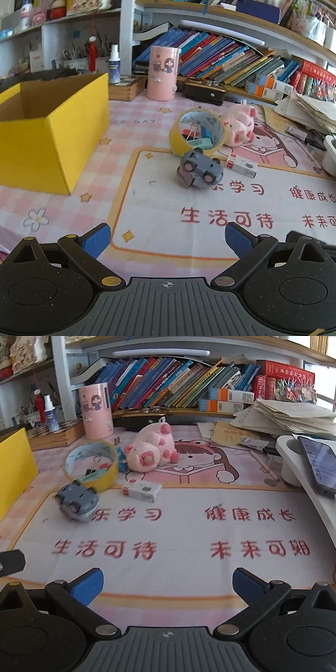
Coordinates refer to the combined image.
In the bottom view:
> Could you check which is nearer to the camera, the pink plush pig seen at (151,451) or the phone seen at (324,468)?
The phone
> the depth at the wooden box seen at (59,433)?
Approx. 19.8 inches
> What's the length of the vector from the small white box seen at (142,492) to the wooden box seen at (59,433)?
Approx. 15.6 inches
> The small white box seen at (142,492) length?
Approx. 2.4 inches
> depth check: the small white box seen at (142,492) vs the grey toy car seen at (77,502), which is farther
The small white box
